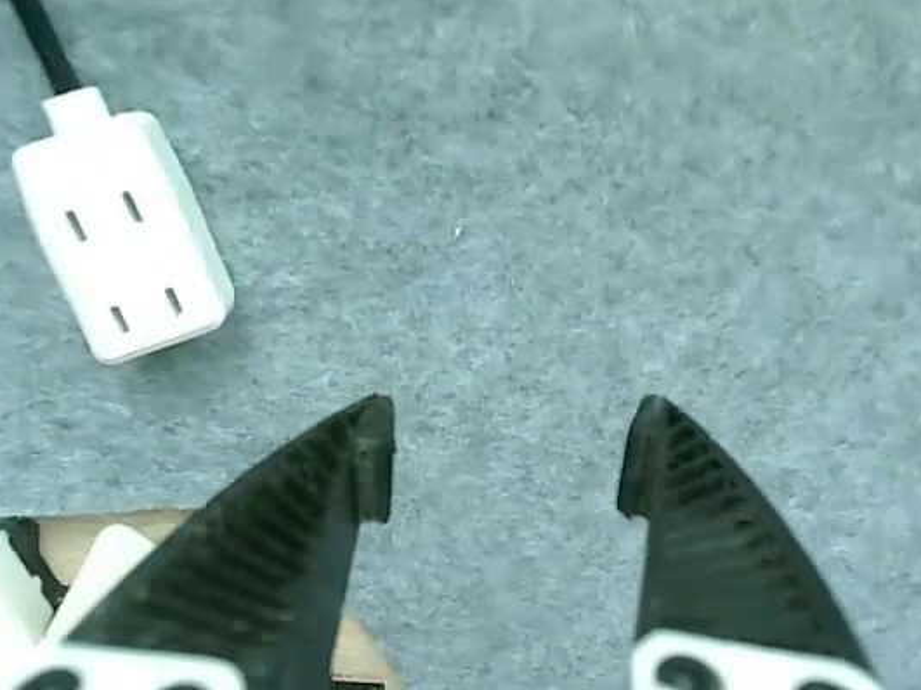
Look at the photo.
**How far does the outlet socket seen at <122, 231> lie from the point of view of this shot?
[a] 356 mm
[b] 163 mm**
[b] 163 mm

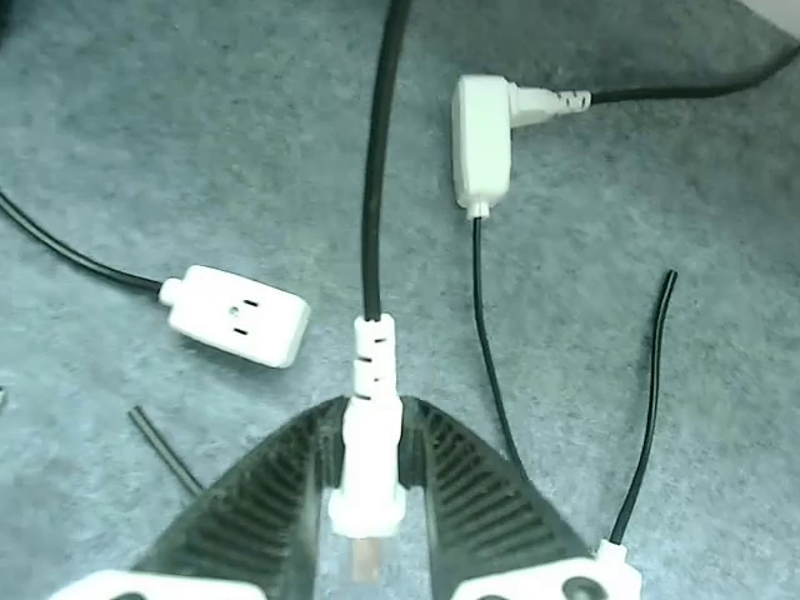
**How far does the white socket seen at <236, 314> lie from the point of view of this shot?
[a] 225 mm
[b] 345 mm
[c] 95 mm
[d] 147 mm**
[a] 225 mm

